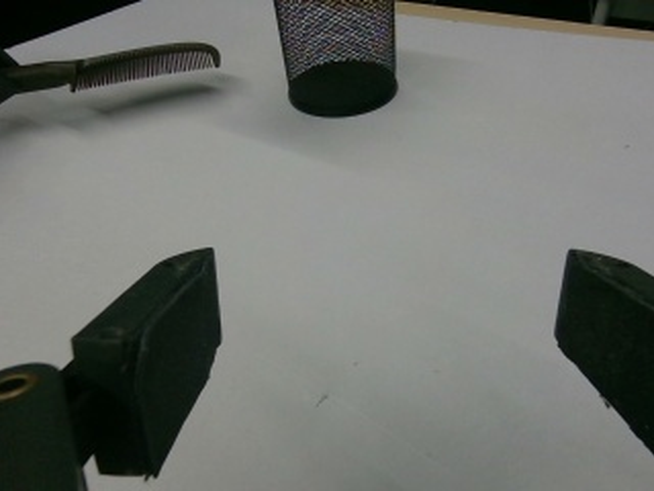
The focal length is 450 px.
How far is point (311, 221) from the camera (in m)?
0.24
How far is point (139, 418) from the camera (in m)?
0.06
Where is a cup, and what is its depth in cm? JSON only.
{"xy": [338, 37], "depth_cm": 27.5}
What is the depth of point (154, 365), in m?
0.07
